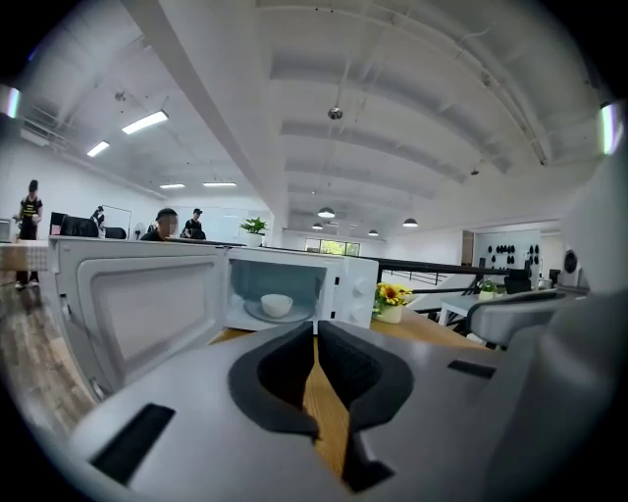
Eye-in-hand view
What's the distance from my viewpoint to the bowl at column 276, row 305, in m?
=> 0.4
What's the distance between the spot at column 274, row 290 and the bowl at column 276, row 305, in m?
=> 0.2
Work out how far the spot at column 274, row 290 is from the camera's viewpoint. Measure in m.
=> 0.6
